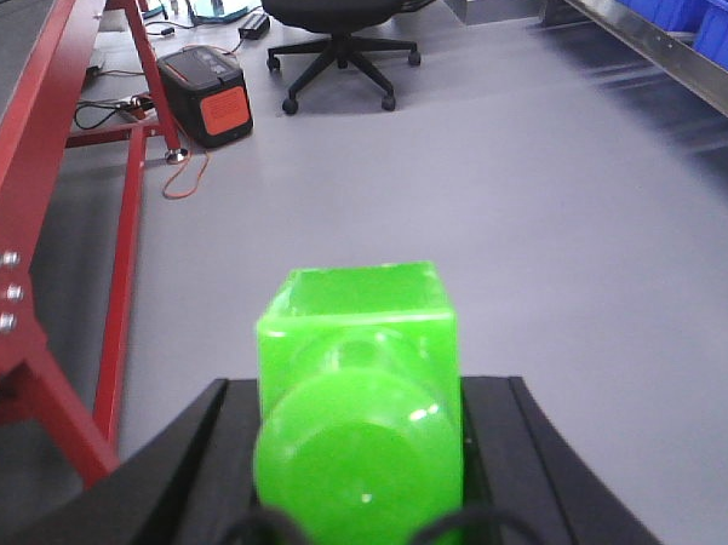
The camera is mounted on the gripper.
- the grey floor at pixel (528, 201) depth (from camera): 1.86 meters
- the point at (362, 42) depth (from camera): 2.44 meters
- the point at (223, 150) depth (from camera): 2.15 meters
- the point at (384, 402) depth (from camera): 0.09 meters
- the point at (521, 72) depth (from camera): 2.45 meters
